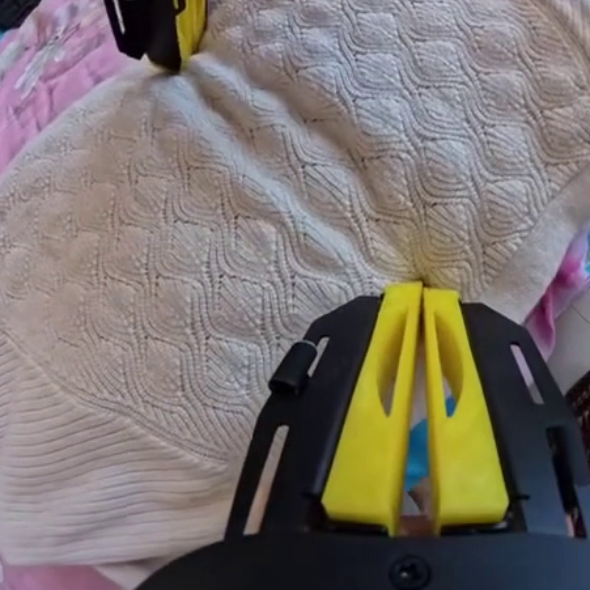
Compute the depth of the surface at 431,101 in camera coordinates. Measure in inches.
around 5.1 in

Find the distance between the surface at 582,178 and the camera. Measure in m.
around 0.118 m

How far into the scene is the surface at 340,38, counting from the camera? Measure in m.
around 0.145 m

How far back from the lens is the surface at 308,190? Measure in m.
around 0.140 m

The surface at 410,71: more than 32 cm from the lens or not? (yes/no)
no

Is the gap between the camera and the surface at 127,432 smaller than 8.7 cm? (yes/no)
no

